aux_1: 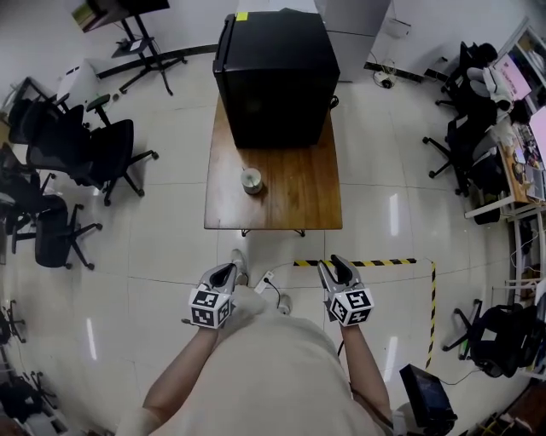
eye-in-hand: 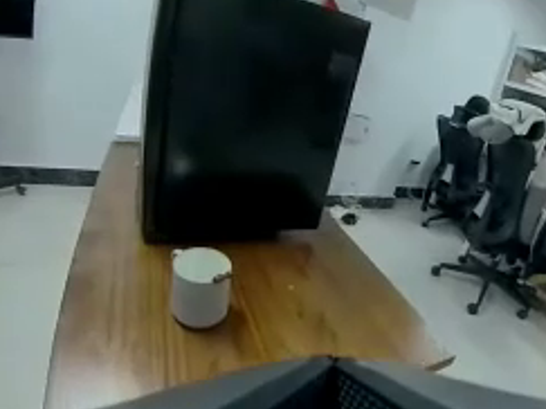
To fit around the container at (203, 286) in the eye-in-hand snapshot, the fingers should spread 8.0 cm.
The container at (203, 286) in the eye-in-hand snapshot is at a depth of 42.6 cm.
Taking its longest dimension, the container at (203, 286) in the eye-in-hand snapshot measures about 11.6 cm.
